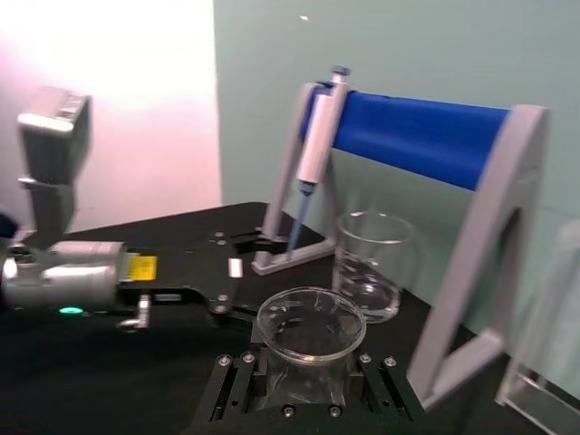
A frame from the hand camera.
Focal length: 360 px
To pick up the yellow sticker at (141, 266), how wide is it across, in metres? About 0.021 metres
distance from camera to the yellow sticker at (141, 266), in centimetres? About 29.0 centimetres
